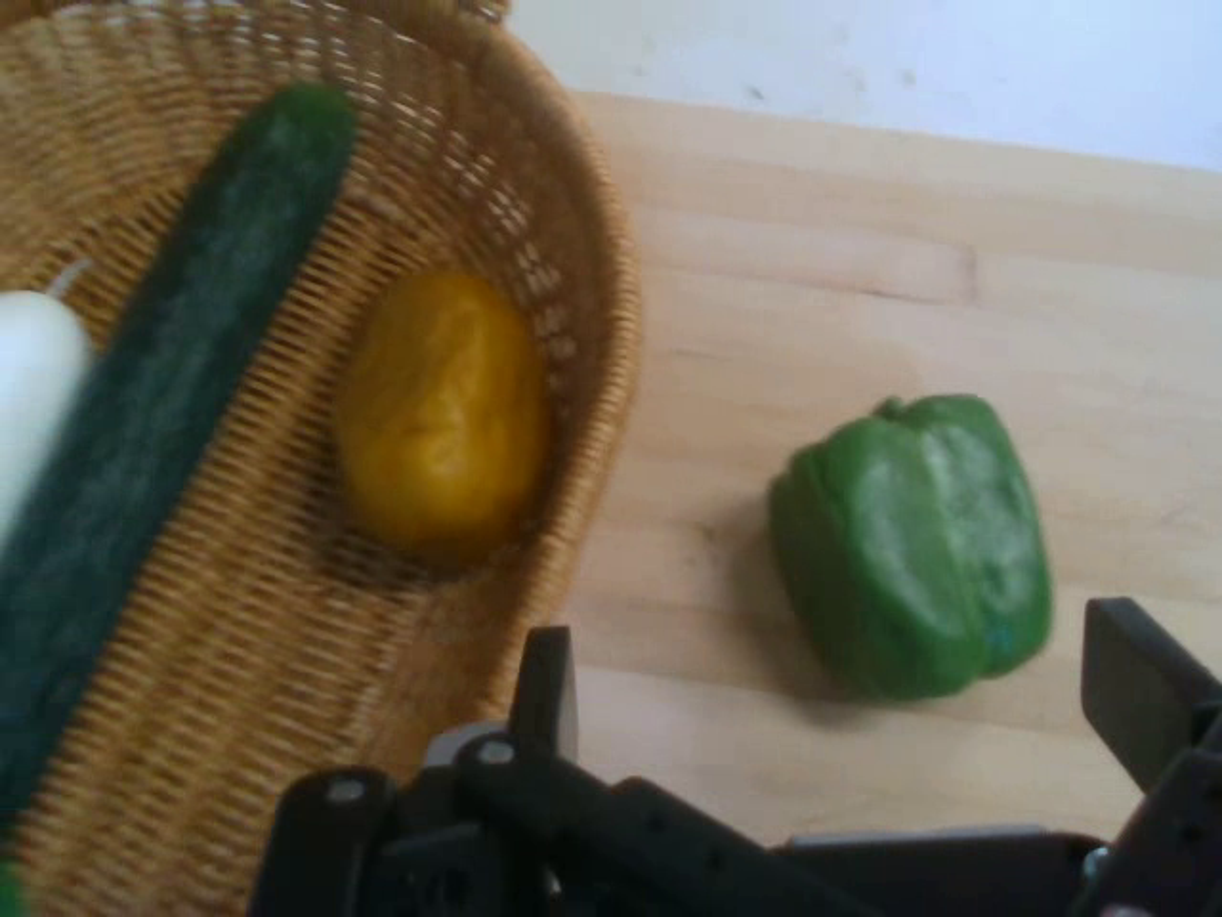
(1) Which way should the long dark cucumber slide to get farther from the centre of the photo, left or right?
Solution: left
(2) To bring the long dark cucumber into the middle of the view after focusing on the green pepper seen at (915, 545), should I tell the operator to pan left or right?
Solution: left
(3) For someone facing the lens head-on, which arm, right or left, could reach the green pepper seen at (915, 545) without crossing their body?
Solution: left
